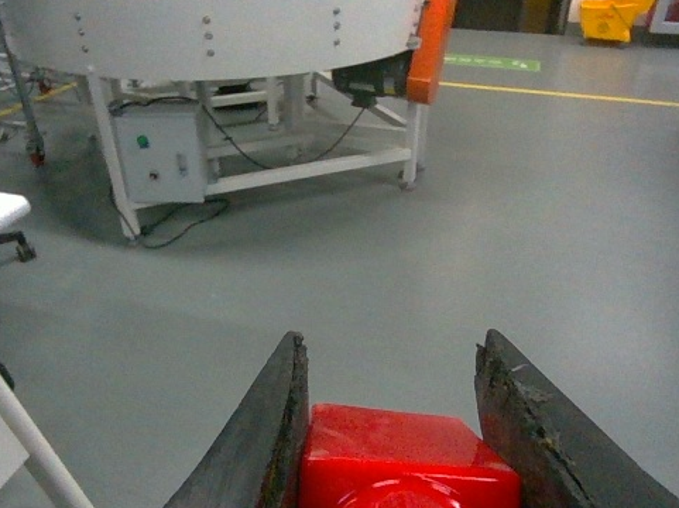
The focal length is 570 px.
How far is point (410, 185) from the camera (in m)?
2.386
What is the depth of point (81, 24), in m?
1.611
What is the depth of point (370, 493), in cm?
7.3
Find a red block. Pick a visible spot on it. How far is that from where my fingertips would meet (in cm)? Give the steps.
Where the fingertips would meet: at (384, 370), depth ≈ 10.1 cm
Red block: at (405, 466), depth ≈ 7.4 cm
Ahead = object depth − fingertip depth = 7.4 − 10.1 = -2.7 cm
Right of the fingertips ≈ 0.0 cm
Down from the fingertips ≈ 0.7 cm
Straight-line distance = √(ahead² + right² + down²) = √((-2.7)² + 0.0² + 0.7²) = 2.8 cm
